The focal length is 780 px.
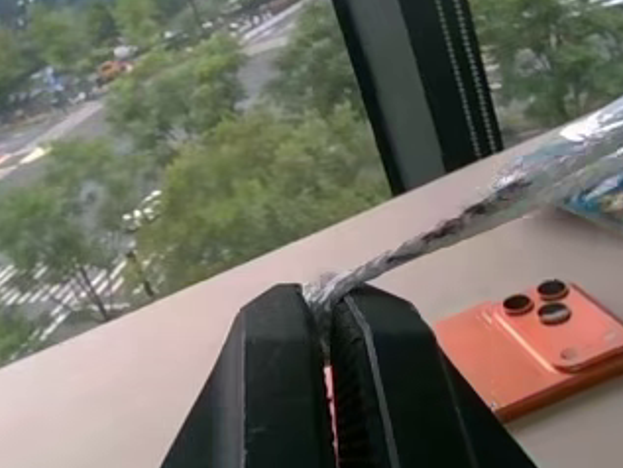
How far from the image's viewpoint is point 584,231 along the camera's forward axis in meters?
0.473

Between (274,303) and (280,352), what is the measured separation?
0.011 meters

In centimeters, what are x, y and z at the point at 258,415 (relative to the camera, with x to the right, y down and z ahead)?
(-0.5, 1.7, 7.1)

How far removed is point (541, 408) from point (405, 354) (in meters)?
0.303

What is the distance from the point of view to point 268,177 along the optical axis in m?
1.195

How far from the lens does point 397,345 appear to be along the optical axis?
0.261ft

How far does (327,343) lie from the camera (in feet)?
0.292

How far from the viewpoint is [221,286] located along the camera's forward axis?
1.953 feet

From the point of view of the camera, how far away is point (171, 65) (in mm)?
1083

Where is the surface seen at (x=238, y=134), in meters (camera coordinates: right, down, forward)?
(-0.109, -0.147, 1.155)

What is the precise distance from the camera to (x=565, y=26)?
112.3cm

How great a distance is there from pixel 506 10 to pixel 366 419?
3.585 feet

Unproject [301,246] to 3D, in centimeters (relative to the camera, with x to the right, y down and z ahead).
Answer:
(-0.9, 1.0, 61.5)

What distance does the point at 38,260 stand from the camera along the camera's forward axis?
1.101 meters

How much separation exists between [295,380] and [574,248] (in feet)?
1.353

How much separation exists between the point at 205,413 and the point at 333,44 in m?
1.130

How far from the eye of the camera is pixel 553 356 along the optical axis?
1.225 ft
